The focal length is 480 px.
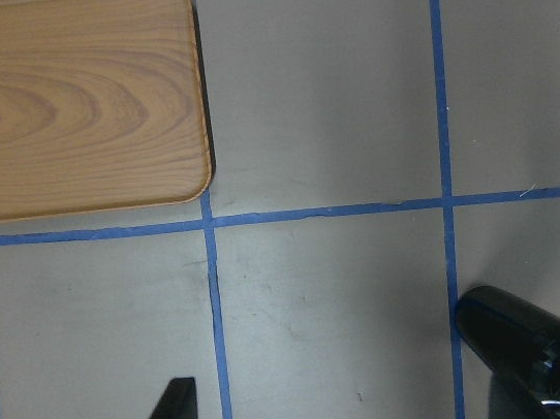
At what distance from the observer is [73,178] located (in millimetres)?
488

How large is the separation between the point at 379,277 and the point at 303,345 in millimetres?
106

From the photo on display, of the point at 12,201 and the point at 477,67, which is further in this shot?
the point at 12,201

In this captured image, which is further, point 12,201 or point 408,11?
point 12,201

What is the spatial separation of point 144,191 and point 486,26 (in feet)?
1.23

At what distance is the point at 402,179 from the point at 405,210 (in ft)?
0.10

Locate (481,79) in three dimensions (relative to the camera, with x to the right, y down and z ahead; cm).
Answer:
(20.0, -12.8, 46.4)

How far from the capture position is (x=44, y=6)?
47.6cm

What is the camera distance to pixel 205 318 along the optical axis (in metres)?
0.49

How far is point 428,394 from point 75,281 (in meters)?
0.38

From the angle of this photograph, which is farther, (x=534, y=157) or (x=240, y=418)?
(x=240, y=418)

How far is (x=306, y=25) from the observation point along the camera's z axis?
468 millimetres

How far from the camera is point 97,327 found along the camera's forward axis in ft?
1.64

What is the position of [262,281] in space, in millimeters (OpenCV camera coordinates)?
(-17, 73, 489)

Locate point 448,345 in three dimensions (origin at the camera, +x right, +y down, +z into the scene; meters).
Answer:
(0.174, 0.141, 0.485)

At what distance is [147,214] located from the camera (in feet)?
1.60

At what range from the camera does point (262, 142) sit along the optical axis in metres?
0.48

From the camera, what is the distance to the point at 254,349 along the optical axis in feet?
1.62

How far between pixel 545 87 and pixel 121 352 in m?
0.51

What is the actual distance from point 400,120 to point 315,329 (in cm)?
22.9

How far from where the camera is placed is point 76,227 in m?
0.49
